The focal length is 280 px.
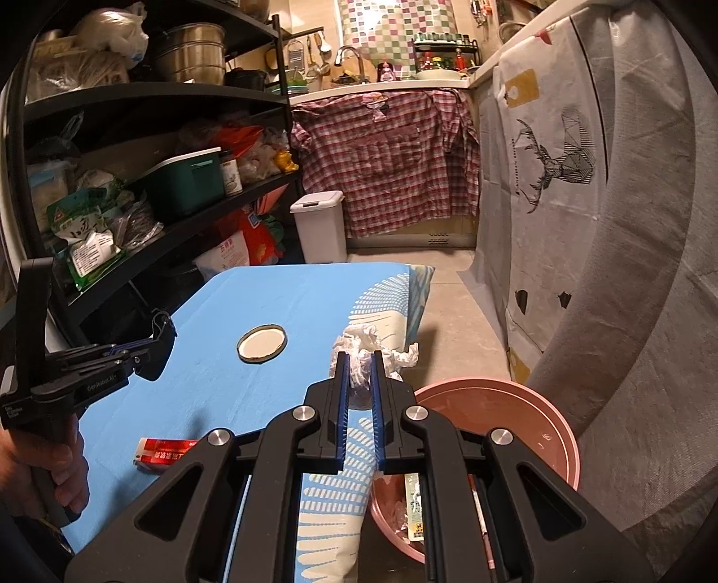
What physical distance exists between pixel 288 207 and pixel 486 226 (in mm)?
896

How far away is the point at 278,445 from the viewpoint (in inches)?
2.48

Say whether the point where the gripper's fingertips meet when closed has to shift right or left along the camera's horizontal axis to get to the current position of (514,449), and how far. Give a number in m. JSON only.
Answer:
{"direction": "right", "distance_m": 0.041}

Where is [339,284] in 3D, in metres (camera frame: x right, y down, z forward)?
(-0.037, -0.019, 0.517)

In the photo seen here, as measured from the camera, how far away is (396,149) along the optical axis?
3.497 feet

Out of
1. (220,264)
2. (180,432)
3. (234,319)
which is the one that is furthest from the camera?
(220,264)

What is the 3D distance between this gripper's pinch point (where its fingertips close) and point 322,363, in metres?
0.227

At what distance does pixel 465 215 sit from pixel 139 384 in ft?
4.263

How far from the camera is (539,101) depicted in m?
0.294

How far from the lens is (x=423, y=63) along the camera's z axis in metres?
1.140

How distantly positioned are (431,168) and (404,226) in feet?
0.984

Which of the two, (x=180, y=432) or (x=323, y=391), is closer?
(x=323, y=391)

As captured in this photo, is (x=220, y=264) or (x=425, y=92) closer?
(x=220, y=264)

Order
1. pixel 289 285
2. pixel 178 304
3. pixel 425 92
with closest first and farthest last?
pixel 289 285 < pixel 178 304 < pixel 425 92

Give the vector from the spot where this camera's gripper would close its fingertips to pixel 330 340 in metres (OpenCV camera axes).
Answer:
(-0.041, 0.029, 0.255)

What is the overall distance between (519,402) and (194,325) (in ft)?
1.795

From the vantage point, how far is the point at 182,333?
430 mm

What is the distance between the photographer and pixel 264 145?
1050 millimetres

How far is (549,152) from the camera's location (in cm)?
32.7

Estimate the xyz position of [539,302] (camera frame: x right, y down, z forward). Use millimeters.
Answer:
(362, 16, 467)

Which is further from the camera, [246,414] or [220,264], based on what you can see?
[220,264]

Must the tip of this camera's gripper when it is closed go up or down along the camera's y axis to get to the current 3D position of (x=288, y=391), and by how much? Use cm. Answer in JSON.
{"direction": "down", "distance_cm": 8.1}

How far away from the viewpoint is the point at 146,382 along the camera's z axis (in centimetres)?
32.3

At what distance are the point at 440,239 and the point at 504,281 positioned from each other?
64.7 centimetres

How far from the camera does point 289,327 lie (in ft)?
1.374

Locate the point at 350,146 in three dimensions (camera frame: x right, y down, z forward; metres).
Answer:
(-0.038, -0.648, 1.091)

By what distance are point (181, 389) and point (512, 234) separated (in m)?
0.712
